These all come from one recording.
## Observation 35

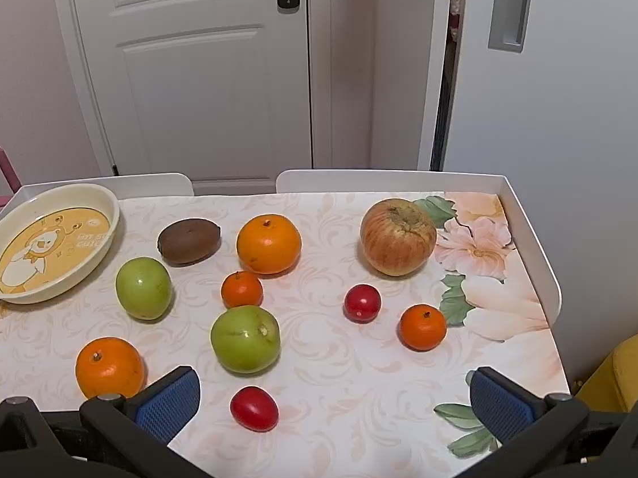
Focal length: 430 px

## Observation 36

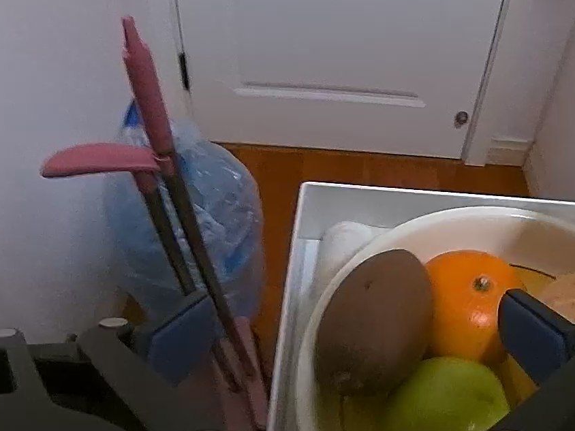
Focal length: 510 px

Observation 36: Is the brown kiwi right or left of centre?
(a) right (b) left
(a) right

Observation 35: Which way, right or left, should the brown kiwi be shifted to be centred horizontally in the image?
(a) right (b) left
(a) right

